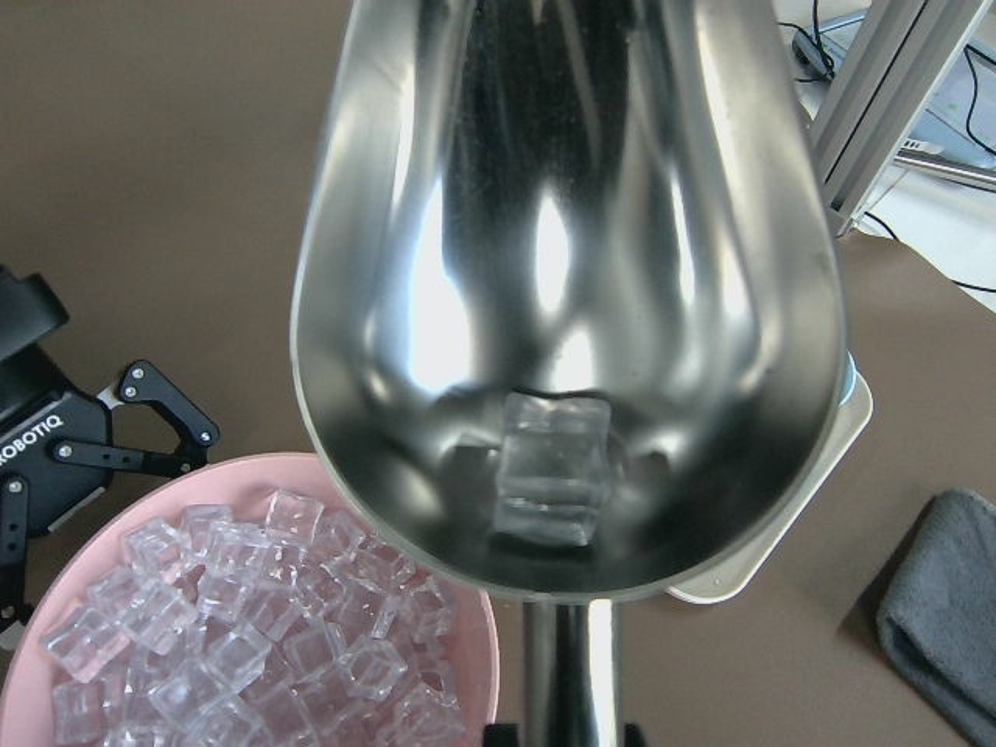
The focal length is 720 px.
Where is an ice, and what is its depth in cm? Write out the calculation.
Location: (554, 478)
Edges: (549, 543), (559, 399)
Size in the image = sqrt((559 - 549)**2 + (543 - 399)**2) = 144 px
Physical size ~ 2.9 cm
Distance from the camera = focal length * physical size / size in the image = 720 * 2.9 / 144 = 14.5 cm
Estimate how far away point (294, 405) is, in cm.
47.1
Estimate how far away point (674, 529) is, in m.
0.13
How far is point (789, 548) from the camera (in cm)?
43.6
